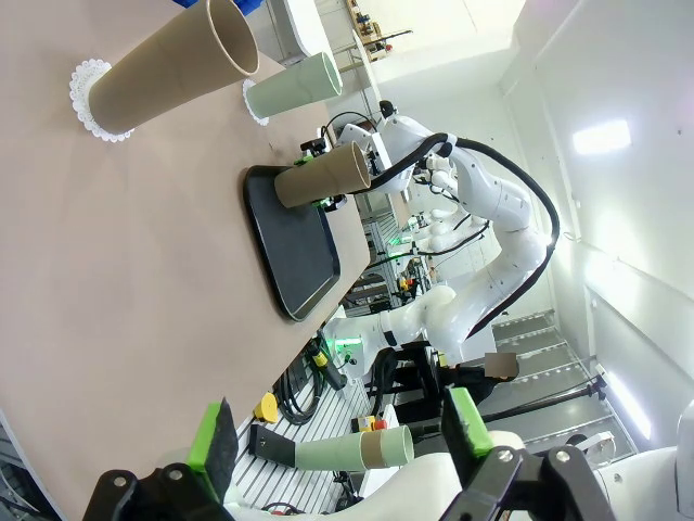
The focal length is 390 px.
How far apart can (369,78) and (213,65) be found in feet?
13.880

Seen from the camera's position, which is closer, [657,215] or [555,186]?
[657,215]

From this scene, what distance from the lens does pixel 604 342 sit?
3.836 m

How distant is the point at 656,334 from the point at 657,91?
217.6 cm

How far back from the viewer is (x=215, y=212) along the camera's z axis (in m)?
0.498

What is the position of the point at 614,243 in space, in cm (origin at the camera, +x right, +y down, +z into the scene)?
(284.8, -26.0, 340.1)

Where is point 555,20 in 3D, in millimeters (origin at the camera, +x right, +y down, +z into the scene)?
(2346, -2701, 3219)

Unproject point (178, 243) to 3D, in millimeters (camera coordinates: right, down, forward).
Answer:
(-176, -27, 406)

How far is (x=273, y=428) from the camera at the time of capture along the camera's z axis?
2.441ft

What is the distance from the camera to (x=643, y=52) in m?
2.161

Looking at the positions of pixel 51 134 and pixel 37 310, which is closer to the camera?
pixel 37 310

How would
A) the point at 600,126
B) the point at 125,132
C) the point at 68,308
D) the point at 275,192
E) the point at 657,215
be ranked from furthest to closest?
the point at 600,126 > the point at 657,215 > the point at 275,192 > the point at 125,132 > the point at 68,308

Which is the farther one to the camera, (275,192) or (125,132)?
(275,192)

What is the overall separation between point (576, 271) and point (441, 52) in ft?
10.542

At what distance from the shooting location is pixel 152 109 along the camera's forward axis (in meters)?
0.310

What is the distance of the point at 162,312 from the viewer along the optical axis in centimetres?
35.5

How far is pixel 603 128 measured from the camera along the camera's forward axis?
3.105 metres

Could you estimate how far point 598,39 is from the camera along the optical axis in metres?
2.686

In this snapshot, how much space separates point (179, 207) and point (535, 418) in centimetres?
417.3

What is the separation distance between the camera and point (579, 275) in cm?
423.7

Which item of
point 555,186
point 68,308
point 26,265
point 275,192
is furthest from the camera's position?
point 555,186

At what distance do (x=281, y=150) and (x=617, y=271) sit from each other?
4.009 m

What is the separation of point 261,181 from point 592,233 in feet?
14.225
